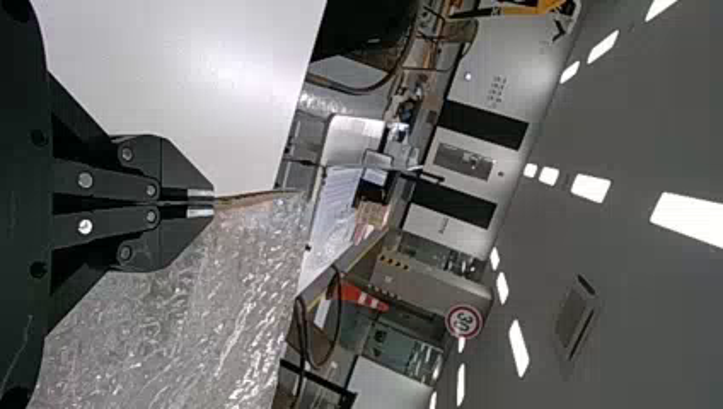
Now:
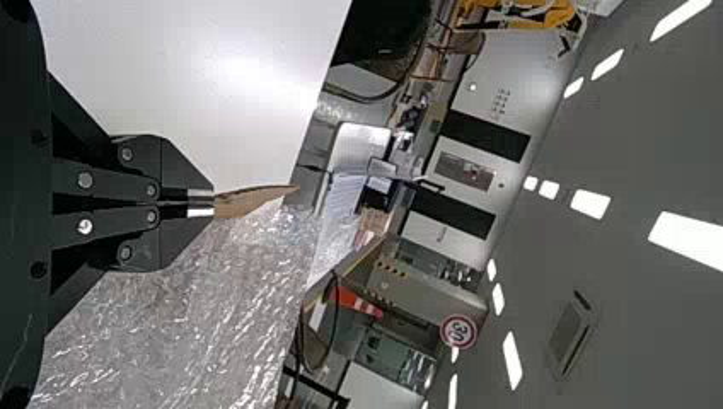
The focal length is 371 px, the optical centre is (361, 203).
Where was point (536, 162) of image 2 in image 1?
[535, 149]
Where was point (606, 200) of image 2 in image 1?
[606, 184]
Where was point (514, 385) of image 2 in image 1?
[521, 372]
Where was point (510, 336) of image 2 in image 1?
[516, 324]
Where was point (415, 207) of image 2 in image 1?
[415, 199]
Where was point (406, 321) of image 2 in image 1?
[412, 313]
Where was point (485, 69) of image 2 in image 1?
[479, 56]
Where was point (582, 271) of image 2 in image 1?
[585, 256]
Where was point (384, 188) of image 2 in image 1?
[380, 180]
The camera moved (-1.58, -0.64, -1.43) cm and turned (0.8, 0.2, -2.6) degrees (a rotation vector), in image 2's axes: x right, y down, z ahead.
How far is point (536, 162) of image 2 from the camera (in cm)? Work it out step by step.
Match in image 1: (535, 149)
Lens distortion: small
With the camera's turn undone = (535, 149) rotated by (-0.8, -0.2, 2.6) degrees = (535, 162)
Disparity in x = 535 - 536 = -1 px, too small to triangulate
Estimated depth ≈ 915.2 cm
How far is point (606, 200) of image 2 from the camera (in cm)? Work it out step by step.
Match in image 1: (606, 184)
Lens distortion: small
With the camera's turn undone = (606, 184) rotated by (-0.8, -0.2, 2.6) degrees = (605, 200)
Disparity in x = 605 - 606 = -1 px, too small to triangulate
Estimated depth ≈ 429.4 cm
